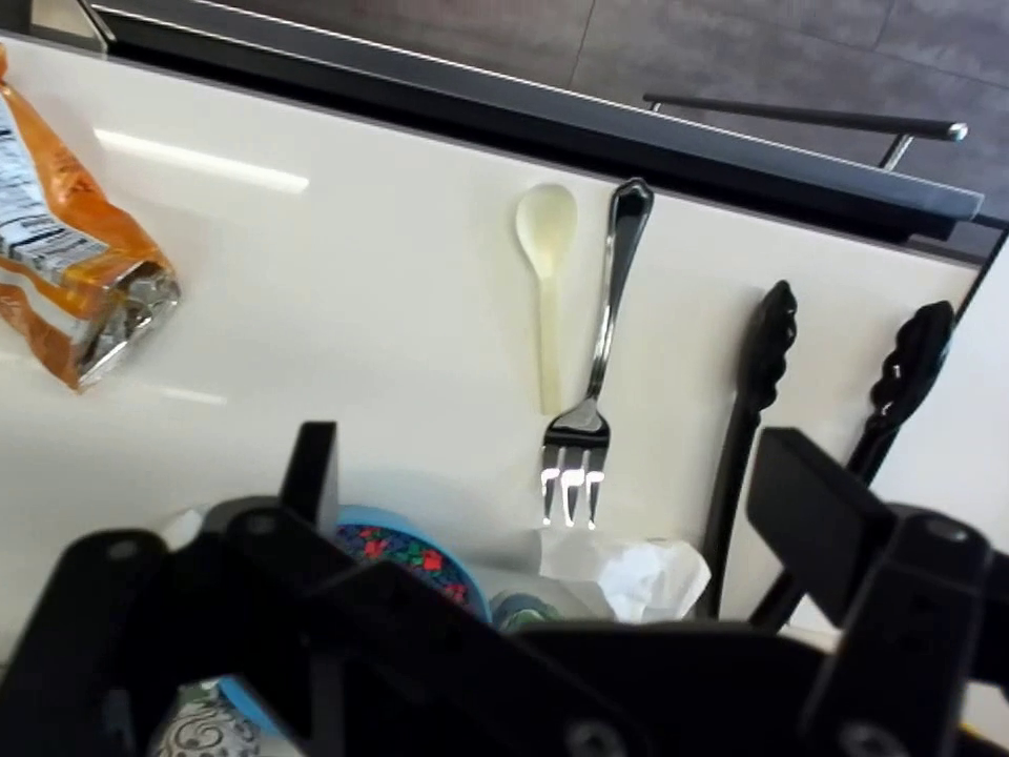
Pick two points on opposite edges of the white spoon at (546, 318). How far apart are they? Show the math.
Real size ≈ 14.3 cm
Edge pixels: (546, 184), (546, 414)
Size in the image = 414 − 184 = 230 px
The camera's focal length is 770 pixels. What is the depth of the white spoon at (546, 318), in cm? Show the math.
Depth = focal length × real size ÷ size in the image = 770 × 14.3 ÷ 230 = 47.9 cm
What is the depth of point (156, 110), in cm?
41.4
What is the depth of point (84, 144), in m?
0.420
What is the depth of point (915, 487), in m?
0.514
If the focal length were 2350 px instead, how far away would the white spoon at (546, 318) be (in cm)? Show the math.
Depth = focal length × real size ÷ size in the image = 2350 × 14.3 ÷ 230 = 146.1 cm
